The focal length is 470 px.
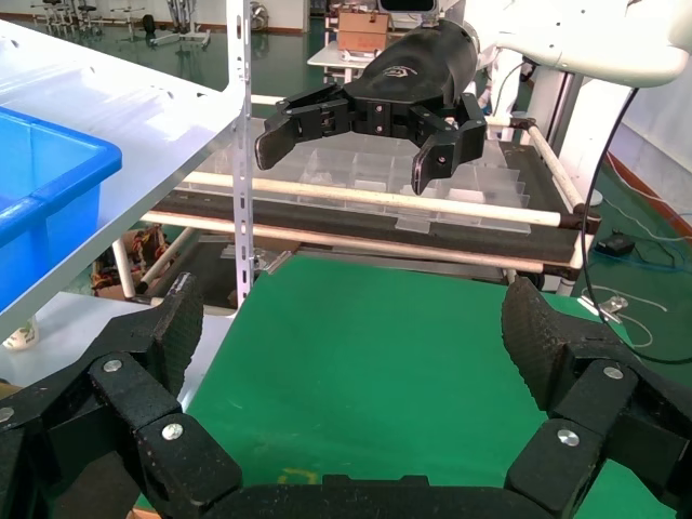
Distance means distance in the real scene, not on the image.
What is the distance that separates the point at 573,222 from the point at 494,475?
0.629 metres

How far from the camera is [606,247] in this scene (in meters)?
2.740

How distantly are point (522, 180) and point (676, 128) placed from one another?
2.620 metres

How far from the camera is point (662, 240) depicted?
2898 mm

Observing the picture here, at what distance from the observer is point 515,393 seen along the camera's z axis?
2.053 feet

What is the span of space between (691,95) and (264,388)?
3.499 m

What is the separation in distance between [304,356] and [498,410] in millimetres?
262

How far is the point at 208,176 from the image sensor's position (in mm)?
1068

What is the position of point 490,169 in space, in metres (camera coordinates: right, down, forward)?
(0.372, -0.233, 1.232)

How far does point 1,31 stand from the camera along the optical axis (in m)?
0.552

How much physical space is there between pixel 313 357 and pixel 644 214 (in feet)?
10.772

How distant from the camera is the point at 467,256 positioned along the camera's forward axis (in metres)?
1.012

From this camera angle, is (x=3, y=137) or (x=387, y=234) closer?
(x=3, y=137)

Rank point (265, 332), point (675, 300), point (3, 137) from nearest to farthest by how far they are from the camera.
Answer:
point (3, 137)
point (265, 332)
point (675, 300)

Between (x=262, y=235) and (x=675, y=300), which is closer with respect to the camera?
(x=262, y=235)

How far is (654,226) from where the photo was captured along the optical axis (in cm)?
305.9

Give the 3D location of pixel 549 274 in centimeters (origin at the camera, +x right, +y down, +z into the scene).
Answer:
(43.3, 3.1, 101.5)

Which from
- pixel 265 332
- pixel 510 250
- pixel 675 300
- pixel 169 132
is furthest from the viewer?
pixel 675 300

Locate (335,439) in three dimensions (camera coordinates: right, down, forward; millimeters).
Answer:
(-12, 208, 539)

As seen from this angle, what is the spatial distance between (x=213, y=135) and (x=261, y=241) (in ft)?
1.856

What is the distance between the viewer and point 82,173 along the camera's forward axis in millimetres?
305

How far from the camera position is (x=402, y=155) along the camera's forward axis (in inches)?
50.84

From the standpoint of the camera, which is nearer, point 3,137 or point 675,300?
point 3,137
